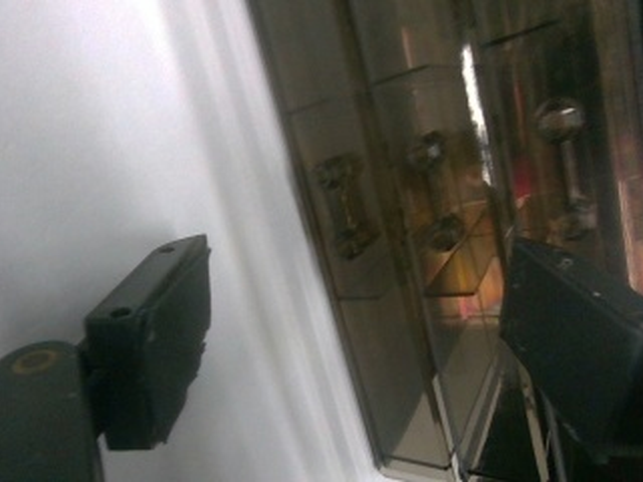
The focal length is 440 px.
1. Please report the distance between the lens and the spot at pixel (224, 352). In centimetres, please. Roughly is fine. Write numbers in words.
Twelve centimetres.
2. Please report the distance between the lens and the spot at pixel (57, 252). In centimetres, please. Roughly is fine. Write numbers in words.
Nine centimetres.
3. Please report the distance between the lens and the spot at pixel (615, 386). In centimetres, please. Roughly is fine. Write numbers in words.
Six centimetres.
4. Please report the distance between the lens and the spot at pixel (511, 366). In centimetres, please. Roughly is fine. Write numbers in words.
Thirteen centimetres.
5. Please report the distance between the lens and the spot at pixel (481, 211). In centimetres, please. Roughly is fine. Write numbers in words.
Thirteen centimetres.
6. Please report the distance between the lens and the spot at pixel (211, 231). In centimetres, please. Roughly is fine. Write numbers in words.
Twelve centimetres.
